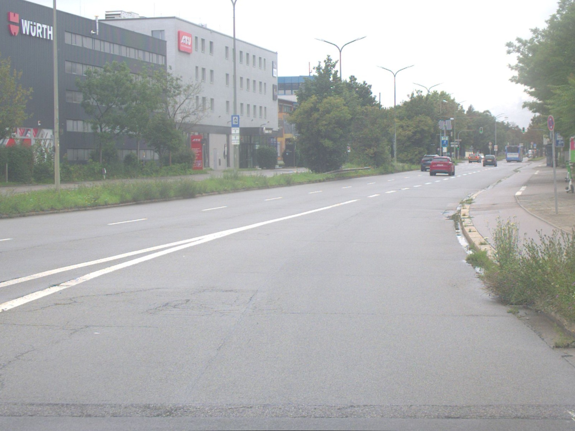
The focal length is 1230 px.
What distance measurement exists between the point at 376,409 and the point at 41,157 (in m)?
70.5

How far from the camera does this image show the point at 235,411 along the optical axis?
7946 millimetres

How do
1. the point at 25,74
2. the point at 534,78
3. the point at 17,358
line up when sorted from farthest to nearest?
1. the point at 25,74
2. the point at 534,78
3. the point at 17,358

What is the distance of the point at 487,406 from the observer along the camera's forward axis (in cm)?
823

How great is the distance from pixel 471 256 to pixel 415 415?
13982 mm

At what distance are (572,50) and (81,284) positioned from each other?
58.4m

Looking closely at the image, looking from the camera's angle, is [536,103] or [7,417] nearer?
[7,417]

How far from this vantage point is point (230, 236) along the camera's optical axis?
85.4ft

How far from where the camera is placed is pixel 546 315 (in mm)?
13673

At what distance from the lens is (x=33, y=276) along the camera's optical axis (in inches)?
675

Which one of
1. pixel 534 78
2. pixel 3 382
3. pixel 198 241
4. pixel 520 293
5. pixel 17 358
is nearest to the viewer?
pixel 3 382

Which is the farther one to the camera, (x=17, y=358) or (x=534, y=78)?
(x=534, y=78)

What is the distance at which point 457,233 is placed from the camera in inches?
1102

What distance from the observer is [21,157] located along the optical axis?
2958 inches

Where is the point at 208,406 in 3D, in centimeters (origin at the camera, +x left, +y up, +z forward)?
(52, -124, 804)

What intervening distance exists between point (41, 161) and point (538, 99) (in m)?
31.6

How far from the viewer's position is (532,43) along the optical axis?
7328 centimetres

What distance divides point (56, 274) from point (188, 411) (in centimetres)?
1017

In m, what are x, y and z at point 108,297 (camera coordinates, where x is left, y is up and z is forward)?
(2.14, -0.98, 14.67)

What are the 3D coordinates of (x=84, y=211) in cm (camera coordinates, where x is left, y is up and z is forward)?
(603, 13, 3651)

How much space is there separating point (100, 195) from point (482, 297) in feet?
86.8

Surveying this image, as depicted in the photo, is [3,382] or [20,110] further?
[20,110]

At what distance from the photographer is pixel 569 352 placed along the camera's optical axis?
1079 centimetres
